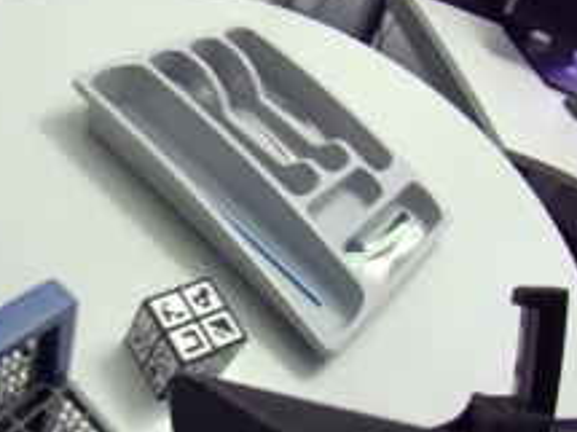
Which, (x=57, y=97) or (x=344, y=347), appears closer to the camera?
(x=344, y=347)

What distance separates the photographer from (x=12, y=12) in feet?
2.255

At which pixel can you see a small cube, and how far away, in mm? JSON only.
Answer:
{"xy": [189, 328], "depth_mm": 426}

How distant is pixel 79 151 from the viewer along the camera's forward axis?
0.573 metres

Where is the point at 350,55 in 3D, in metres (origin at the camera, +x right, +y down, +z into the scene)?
(0.107, -0.246, 0.935)

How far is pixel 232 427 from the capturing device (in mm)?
90

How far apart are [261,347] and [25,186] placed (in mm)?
259

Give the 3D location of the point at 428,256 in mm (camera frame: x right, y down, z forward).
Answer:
(164, 44, 692)

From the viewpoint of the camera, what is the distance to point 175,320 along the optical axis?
42.5 cm

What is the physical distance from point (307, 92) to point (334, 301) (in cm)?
28.4

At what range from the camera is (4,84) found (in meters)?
0.593

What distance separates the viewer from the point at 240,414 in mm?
88

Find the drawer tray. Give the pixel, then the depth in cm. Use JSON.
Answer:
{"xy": [264, 130], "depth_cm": 70.7}

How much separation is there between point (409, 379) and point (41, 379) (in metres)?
0.377

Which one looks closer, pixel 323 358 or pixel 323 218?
pixel 323 358

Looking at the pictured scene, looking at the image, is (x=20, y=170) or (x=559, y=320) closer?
(x=559, y=320)

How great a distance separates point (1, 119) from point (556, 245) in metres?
0.763

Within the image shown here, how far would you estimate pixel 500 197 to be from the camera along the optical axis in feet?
2.792

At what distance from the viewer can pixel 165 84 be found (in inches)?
23.87
